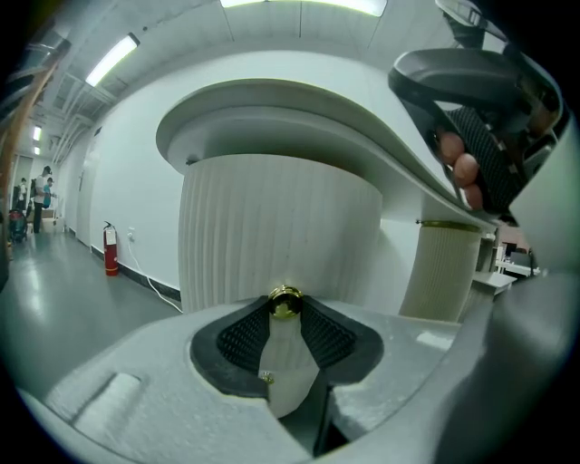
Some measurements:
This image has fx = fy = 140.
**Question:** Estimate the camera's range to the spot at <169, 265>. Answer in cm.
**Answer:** Along the camera's viewing axis, the spot at <169, 265> is 74.0 centimetres out.

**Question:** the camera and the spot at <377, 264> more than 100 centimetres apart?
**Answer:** no

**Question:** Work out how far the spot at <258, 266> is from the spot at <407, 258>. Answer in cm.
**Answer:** The real-world distance between the spot at <258, 266> and the spot at <407, 258> is approximately 95.6 centimetres.

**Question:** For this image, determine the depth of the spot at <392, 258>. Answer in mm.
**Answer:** In camera coordinates, the spot at <392, 258> has a depth of 684 millimetres.

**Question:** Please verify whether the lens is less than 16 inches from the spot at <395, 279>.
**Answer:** no

